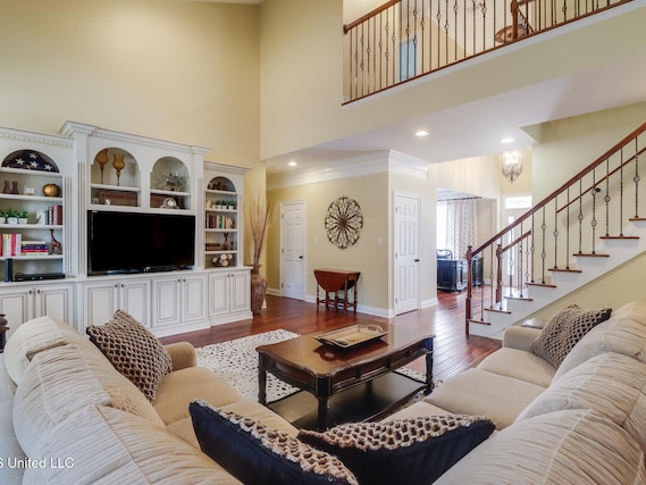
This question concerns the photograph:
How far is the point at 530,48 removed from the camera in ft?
9.87

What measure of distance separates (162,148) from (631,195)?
19.2ft

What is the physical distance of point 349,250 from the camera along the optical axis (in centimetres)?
602

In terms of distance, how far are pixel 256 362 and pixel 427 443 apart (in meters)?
2.92

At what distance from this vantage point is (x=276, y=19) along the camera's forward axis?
18.8 feet

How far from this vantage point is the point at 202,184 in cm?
487

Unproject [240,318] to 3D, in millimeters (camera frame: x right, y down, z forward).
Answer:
(-1234, 1142, 5231)

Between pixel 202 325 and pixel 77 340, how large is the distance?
11.5 ft

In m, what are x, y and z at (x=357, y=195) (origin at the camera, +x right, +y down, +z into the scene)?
(0.59, -0.80, 5.85)

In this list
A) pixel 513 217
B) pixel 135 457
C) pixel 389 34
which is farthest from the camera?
pixel 513 217

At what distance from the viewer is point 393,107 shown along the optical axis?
13.2ft

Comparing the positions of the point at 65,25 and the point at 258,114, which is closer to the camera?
the point at 65,25

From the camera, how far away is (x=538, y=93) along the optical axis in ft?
10.3

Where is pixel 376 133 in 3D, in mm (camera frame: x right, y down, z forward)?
(696, -1404, 4403)

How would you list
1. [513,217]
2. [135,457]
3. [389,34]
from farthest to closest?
[513,217] → [389,34] → [135,457]

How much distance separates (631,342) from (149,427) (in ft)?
5.52

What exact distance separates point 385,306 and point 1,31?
19.1 ft

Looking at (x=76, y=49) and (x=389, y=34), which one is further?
(x=389, y=34)

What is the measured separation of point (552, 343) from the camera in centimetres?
214

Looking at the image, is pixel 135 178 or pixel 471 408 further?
pixel 135 178

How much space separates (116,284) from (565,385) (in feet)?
14.6

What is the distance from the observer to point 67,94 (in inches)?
171

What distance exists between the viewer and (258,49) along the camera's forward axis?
19.8 ft
